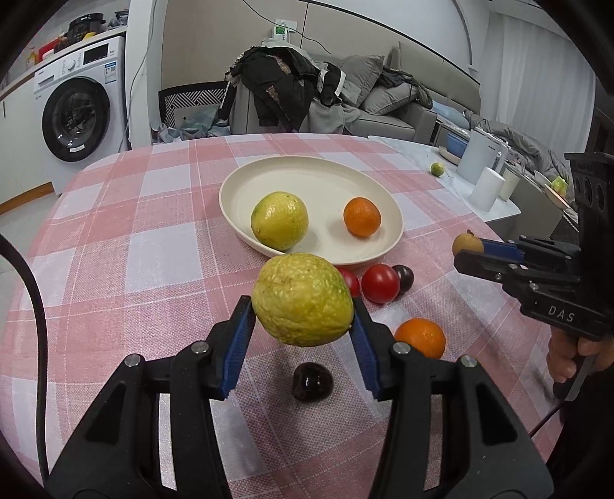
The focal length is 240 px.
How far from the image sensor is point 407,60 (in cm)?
158.0

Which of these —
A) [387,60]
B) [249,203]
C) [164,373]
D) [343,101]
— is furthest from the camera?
[387,60]

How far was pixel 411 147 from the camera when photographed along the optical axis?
902mm

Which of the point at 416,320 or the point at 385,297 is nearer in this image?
the point at 416,320

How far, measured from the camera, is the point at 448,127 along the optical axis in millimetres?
1038

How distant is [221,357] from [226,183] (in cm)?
19.9

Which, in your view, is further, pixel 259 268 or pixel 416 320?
pixel 259 268

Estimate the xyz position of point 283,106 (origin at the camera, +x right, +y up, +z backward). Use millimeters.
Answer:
(-76, 582, -907)

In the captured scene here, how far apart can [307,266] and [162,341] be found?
11.8cm

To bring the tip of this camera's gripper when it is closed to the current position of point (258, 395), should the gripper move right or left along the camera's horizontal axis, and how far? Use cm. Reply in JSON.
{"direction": "left", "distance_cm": 2.5}

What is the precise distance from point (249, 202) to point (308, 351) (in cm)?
16.5

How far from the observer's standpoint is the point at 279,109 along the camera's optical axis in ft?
2.989

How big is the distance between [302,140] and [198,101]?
142.0 centimetres

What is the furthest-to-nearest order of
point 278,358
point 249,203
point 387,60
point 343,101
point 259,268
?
point 387,60, point 343,101, point 249,203, point 259,268, point 278,358

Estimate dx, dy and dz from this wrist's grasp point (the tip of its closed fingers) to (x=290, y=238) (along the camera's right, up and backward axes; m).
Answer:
(-0.008, 0.037, -0.057)

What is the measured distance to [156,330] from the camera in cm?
13.6

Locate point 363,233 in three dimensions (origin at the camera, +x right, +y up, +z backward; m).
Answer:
(0.062, 0.008, -0.228)

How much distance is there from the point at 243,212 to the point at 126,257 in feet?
0.419

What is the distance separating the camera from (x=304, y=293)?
9.3 cm

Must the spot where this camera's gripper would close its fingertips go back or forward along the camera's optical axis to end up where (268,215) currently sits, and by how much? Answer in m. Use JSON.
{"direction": "forward", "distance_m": 0.049}

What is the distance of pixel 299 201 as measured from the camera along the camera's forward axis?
0.633 ft

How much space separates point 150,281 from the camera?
16.5cm

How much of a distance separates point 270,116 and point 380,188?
85.2 cm

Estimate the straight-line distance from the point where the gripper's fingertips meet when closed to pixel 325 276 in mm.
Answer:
38

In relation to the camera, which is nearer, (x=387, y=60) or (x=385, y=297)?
(x=385, y=297)

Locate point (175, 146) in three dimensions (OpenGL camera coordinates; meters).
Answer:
(-0.231, 0.176, -0.368)

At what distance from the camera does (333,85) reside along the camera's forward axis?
106.1 centimetres
